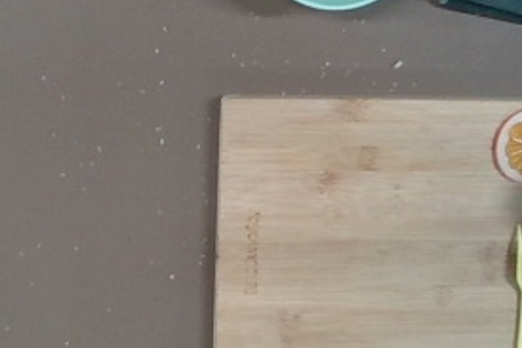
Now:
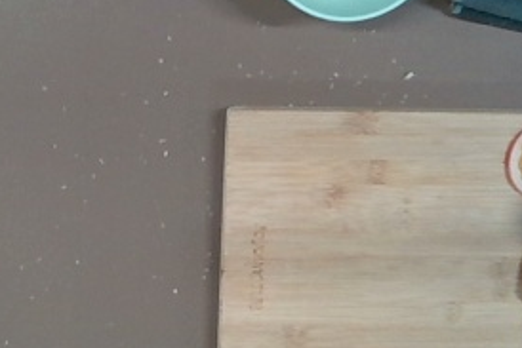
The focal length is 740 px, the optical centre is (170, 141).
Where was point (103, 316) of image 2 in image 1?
[102, 302]
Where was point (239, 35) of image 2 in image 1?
[232, 25]
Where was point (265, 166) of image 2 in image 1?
[259, 153]
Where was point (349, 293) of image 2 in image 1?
[342, 278]
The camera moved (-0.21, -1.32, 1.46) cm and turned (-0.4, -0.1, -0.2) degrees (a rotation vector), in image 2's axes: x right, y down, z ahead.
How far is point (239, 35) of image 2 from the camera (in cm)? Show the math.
Match in image 1: (232, 25)
Lens distortion: small
Corrected for the turn = (232, 25) rotated by (0.4, 0.1, 0.2) degrees = (234, 20)
Parallax in y = 20 − 35 = -15 px
Pixels from centre = 20 − 141 = -121 px
Depth = (focal length × move down − pixels from centre × move ahead) ÷ parallax = (740 × (-1.32) − (-121) × 1.46) ÷ (-15) = (-976.8 − (-176.66)) ÷ (-15) = -800.14 ÷ (-15) = 53.3 cm
